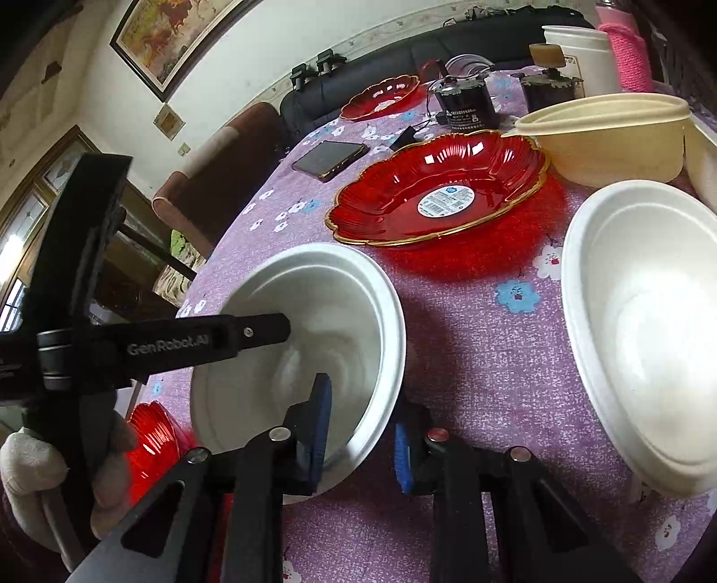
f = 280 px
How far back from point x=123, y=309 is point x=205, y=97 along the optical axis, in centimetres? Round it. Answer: about 76 centimetres
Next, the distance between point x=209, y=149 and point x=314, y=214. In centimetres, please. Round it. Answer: about 125 centimetres
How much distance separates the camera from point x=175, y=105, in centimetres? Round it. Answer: about 136 centimetres
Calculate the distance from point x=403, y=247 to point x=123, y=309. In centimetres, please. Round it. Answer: about 78 centimetres
